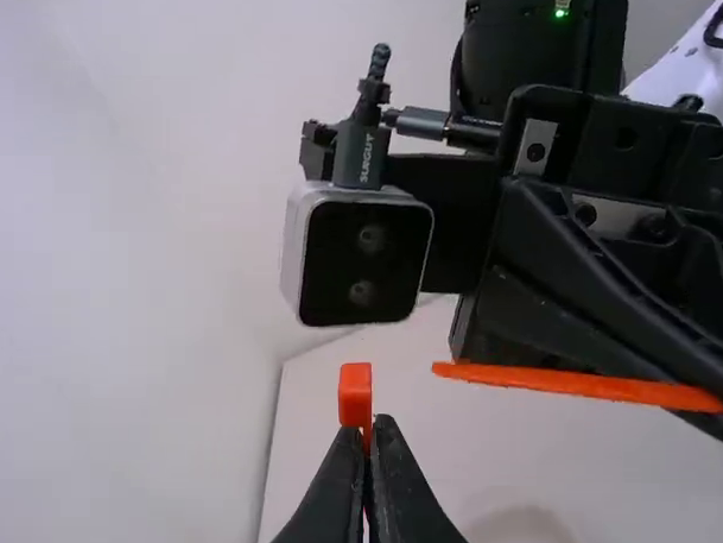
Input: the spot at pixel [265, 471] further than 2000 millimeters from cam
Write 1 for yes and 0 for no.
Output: 0
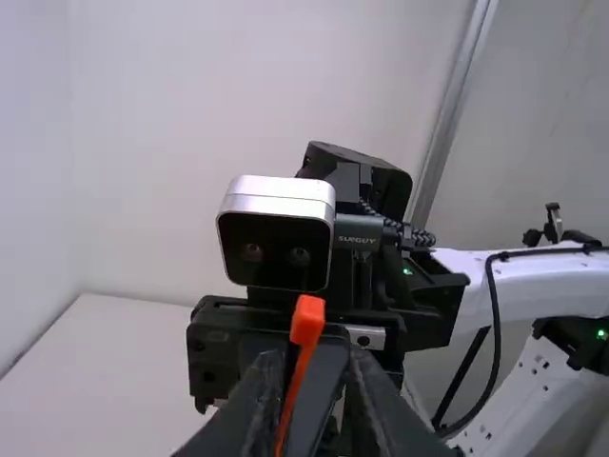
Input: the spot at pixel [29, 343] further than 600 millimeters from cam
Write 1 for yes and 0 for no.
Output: 1
